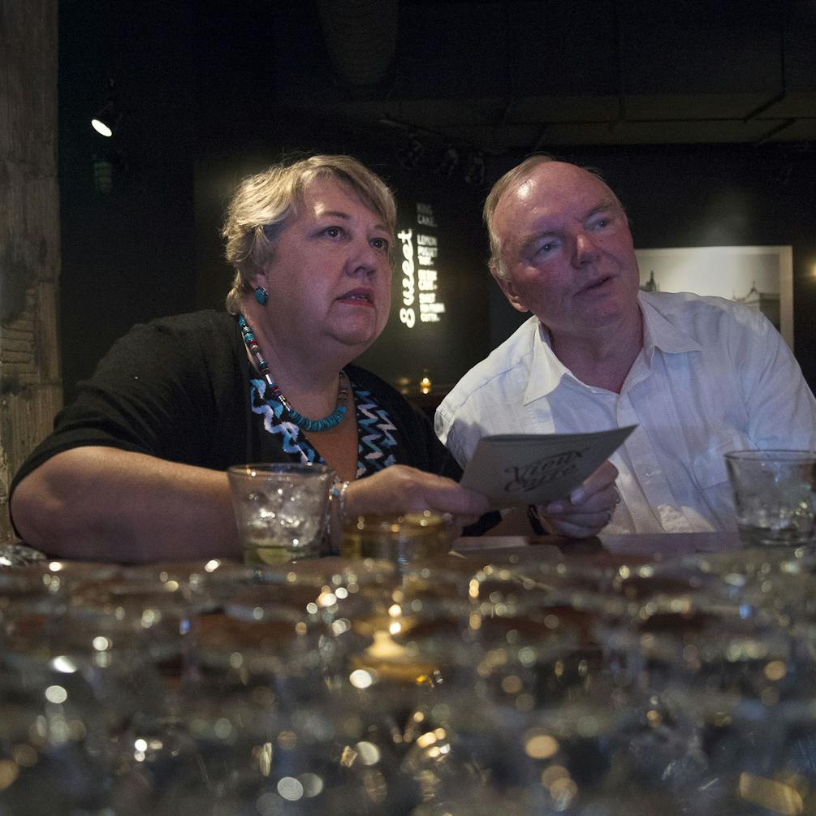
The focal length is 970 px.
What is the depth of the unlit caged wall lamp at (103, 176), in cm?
572.7
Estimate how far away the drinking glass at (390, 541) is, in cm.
114.7
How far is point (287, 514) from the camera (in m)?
1.182
